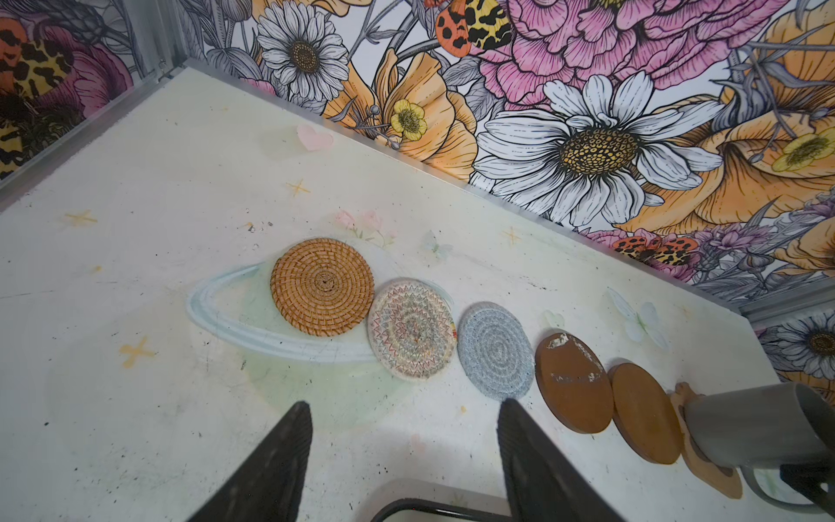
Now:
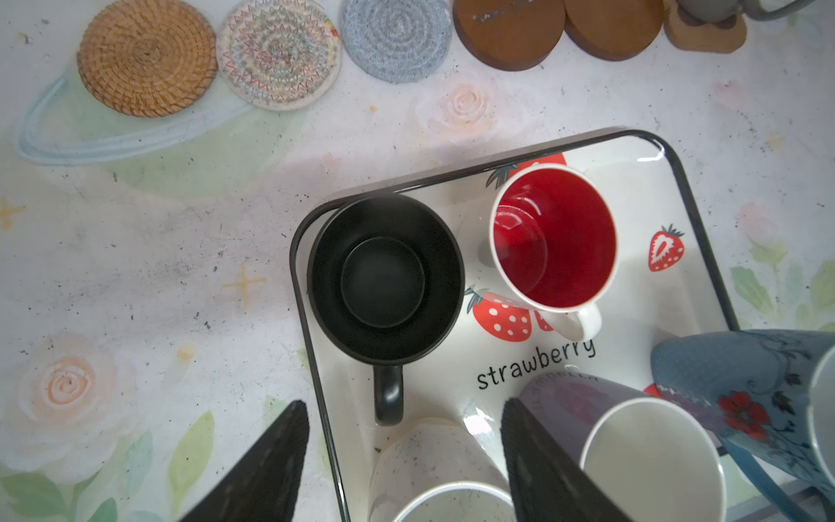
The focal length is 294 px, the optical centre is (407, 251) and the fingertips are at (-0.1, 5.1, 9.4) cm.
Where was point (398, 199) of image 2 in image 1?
out of view
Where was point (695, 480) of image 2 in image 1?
out of view
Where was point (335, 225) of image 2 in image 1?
out of view
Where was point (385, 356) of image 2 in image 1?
out of view
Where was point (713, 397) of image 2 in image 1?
out of view
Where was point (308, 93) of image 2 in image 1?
[423, 375]
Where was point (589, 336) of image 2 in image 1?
out of view
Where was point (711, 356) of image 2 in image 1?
out of view
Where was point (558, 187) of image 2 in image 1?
out of view
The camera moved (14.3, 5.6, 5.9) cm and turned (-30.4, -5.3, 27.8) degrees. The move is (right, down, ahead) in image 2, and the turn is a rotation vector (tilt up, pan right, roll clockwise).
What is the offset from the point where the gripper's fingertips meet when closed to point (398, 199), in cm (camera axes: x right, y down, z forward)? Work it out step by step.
In image 1: out of view, so can't triangulate
Depth ≈ 15.5 cm
Right of the camera ≈ -0.5 cm
Down from the camera ≈ -2.5 cm
Offset = (right, down, depth) - fingertips = (-0.5, -2.5, 15.5) - (-0.1, 5.1, 9.4) = (-0.4, -7.6, 6.1) cm
Between the fingers? no
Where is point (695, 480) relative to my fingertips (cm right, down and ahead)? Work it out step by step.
In image 1: out of view, so can't triangulate
Depth ≈ 17.0 cm
Right of the camera ≈ 16.7 cm
Down from the camera ≈ 12.4 cm
Offset = (right, down, depth) - fingertips = (16.7, 12.4, 17.0) - (-0.1, 5.1, 9.4) = (16.8, 7.3, 7.6) cm
Between the fingers? no
